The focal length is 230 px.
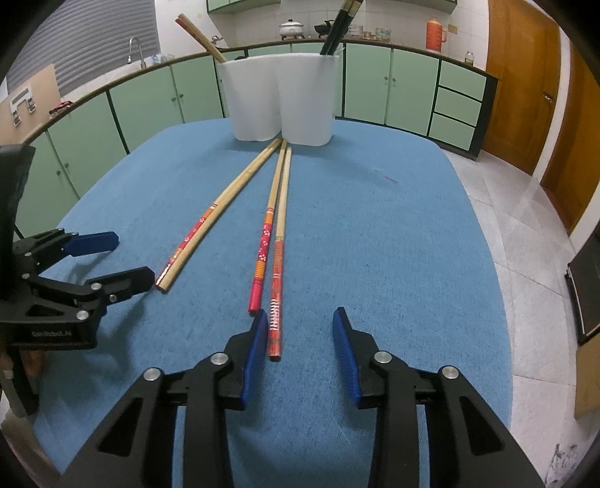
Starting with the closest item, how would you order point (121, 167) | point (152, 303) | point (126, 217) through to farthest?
point (152, 303)
point (126, 217)
point (121, 167)

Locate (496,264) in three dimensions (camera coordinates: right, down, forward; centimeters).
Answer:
(88.1, 3.7, 75.4)

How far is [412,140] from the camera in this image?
0.300 metres

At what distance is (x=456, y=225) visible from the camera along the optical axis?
172 mm

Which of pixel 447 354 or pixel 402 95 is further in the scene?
pixel 402 95

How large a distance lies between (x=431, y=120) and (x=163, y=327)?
2017 millimetres

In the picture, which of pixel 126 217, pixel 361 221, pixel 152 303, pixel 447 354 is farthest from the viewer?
pixel 126 217

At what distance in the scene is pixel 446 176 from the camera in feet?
0.744

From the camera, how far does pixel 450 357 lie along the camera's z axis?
0.103m

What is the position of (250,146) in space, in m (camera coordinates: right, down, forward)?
(-0.068, -0.148, 0.283)

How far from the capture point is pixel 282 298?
0.442ft

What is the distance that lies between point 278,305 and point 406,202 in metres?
0.148

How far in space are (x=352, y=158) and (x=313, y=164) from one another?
50 mm

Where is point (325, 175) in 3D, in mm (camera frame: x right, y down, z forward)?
(25, -80, 221)

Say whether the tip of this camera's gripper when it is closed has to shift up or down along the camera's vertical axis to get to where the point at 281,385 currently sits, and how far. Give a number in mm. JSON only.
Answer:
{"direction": "down", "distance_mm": 28}

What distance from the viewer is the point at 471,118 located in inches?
45.67

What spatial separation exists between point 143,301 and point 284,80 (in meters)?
0.263

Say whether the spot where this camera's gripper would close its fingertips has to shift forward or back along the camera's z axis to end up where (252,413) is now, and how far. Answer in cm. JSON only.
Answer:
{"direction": "back", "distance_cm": 3.7}

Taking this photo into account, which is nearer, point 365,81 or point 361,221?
point 361,221

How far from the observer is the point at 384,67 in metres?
1.223

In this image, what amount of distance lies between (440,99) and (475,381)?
1933mm

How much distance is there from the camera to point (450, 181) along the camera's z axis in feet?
0.727

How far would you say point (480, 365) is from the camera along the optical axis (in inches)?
3.74

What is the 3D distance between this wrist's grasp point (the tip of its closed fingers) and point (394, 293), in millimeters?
59

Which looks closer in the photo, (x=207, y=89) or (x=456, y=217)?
(x=456, y=217)

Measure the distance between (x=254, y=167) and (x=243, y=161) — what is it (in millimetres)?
34

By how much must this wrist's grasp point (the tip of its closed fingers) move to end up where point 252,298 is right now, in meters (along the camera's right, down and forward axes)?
(-0.029, -0.011, 0.002)
